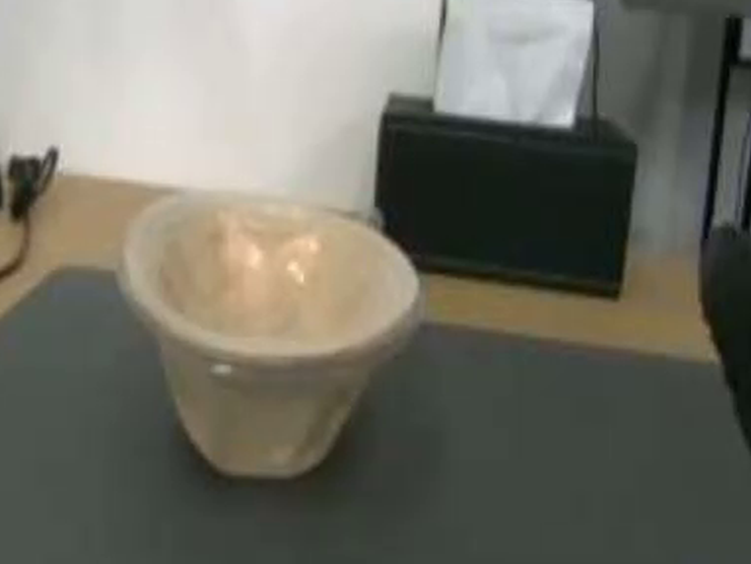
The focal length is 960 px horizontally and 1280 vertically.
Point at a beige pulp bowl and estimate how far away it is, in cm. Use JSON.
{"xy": [273, 300], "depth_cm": 56.2}
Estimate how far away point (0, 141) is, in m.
0.999
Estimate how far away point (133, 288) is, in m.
0.452
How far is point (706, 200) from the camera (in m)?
2.712
